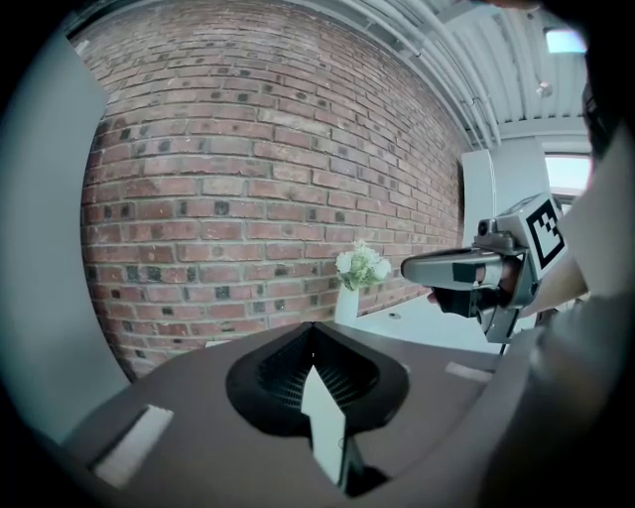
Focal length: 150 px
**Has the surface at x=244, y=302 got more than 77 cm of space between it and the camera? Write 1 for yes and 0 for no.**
0

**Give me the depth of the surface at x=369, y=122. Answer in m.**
0.502 m

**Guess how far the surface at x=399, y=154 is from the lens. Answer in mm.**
598 mm

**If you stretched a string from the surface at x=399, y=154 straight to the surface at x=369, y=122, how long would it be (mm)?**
217 mm

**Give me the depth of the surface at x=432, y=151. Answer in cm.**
74.1 cm

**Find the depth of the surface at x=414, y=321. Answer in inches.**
21.9 in

